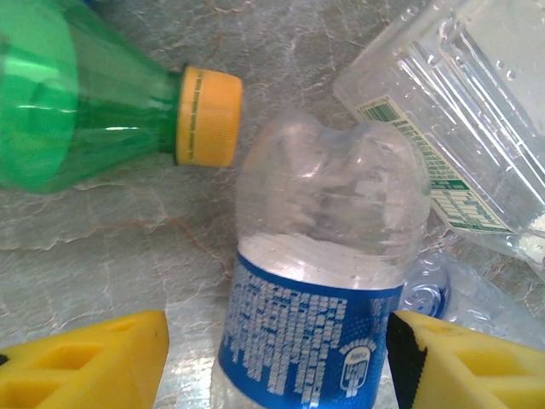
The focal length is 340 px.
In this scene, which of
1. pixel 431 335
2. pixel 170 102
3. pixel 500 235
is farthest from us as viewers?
pixel 500 235

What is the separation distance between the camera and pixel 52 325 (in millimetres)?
136

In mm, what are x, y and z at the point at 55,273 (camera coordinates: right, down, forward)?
(-86, 27, 134)

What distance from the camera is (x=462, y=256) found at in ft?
0.53

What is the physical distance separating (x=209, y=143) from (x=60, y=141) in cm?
4.0

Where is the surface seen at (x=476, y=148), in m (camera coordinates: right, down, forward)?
(0.064, -0.017, 0.102)

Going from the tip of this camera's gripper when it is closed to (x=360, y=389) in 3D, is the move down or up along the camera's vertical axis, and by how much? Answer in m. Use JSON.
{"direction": "down", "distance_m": 0.019}

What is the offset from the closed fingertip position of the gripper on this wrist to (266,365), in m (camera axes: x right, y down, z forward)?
(-0.002, 0.011, 0.002)

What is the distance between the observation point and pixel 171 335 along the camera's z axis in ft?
0.47

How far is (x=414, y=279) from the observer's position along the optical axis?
0.15 metres

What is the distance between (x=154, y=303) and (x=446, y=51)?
0.14 m

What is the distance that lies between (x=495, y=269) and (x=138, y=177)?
0.571 ft

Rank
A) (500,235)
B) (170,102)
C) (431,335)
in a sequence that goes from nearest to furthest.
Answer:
1. (431,335)
2. (170,102)
3. (500,235)

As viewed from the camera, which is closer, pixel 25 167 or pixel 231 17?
pixel 25 167

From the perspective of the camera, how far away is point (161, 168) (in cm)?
13.8

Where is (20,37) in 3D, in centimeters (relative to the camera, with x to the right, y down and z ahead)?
(-5.8, -3.9, 7.8)

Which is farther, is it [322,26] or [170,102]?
[322,26]

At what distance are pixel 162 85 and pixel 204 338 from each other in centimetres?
10.5

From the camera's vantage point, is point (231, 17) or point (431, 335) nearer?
point (431, 335)

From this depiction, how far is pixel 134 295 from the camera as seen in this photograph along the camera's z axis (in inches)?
5.50

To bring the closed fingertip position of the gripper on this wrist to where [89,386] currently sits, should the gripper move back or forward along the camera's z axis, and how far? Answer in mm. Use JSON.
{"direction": "back", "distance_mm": 33}

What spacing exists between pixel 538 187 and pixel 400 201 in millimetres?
46

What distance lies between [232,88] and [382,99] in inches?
1.93

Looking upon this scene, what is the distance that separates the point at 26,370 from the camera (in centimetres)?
6.4

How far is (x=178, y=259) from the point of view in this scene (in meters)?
0.14

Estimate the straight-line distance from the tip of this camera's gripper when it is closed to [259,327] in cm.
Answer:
0.6

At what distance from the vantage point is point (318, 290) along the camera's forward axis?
9.0 cm
